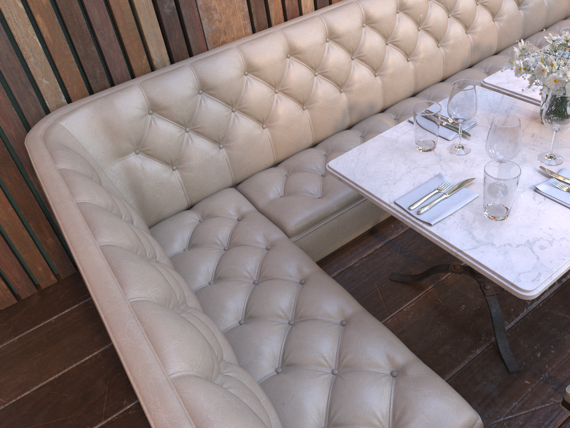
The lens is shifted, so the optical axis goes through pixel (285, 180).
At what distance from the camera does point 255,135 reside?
7.60 ft

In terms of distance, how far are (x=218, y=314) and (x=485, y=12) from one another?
2366 millimetres

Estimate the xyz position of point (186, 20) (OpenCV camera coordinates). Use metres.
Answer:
(-0.44, -0.72, 2.21)

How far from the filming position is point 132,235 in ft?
4.61

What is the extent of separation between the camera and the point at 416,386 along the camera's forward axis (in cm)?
140

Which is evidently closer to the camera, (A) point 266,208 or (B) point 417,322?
(B) point 417,322

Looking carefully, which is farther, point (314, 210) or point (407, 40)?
point (407, 40)

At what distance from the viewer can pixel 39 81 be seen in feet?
6.50

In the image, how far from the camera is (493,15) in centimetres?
299

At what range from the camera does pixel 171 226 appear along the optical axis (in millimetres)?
2136

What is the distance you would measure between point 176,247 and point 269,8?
1.24m

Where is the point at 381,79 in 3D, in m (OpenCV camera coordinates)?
(0.52, -0.55, 2.65)

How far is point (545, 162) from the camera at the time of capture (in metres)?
1.55

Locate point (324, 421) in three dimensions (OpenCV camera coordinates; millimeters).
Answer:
(112, 686, 1407)

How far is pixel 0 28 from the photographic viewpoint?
72.0 inches

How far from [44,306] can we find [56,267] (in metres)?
0.18

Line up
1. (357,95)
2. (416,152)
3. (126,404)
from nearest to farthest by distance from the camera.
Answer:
(416,152) < (126,404) < (357,95)

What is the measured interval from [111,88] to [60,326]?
3.53 feet

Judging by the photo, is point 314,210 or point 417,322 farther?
point 314,210

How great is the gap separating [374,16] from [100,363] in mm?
2065

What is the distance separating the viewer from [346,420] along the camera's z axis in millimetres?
1373

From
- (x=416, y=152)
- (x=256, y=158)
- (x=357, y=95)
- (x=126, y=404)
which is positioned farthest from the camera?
(x=357, y=95)

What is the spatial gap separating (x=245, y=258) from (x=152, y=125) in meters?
0.70
